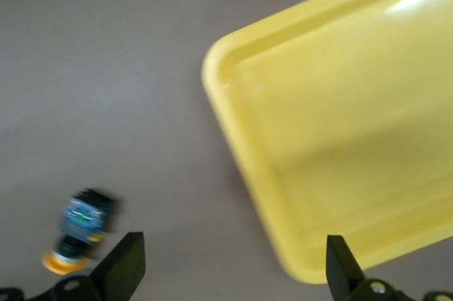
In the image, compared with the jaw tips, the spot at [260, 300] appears lower.
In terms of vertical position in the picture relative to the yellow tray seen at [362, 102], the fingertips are further down.
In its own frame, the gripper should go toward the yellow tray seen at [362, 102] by 4.7 in to the right and 2.7 in up.
